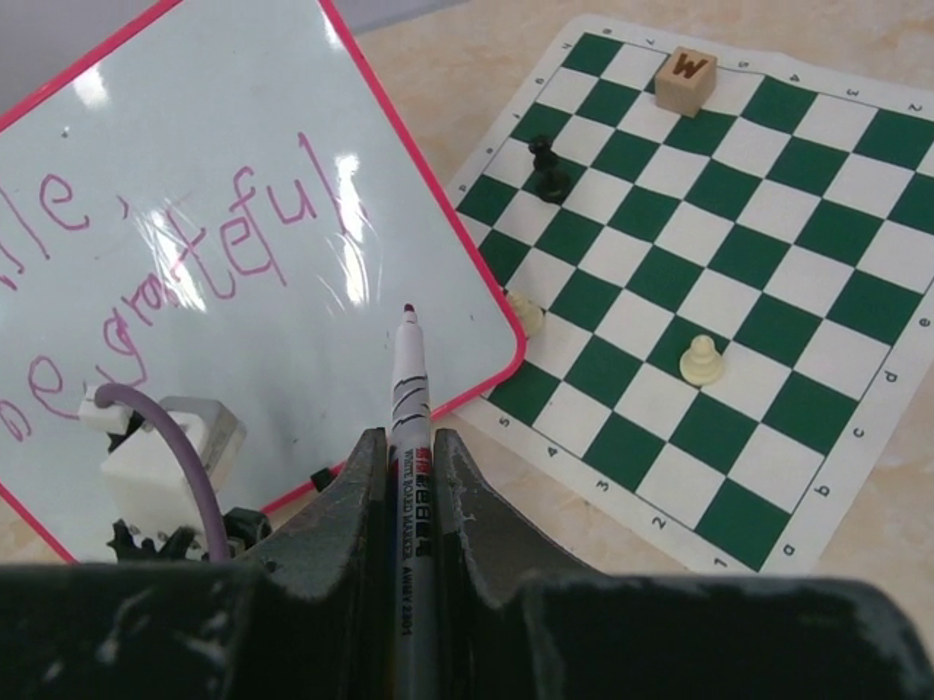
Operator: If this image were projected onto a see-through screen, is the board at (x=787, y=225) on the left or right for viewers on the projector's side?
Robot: right
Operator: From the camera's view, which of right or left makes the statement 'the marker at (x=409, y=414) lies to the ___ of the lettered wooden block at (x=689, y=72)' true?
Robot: left
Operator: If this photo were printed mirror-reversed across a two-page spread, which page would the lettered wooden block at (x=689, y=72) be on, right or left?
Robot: left
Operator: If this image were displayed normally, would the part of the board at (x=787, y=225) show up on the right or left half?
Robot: right
